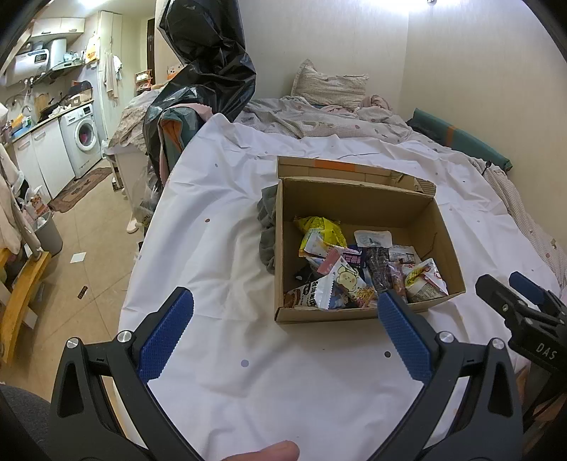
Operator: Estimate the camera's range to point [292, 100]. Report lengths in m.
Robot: 1.270 m
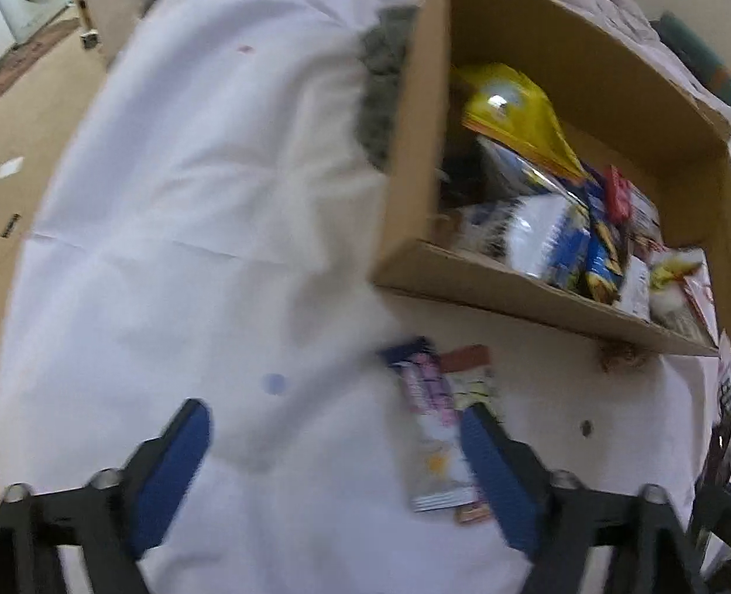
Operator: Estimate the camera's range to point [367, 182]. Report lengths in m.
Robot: 0.228 m
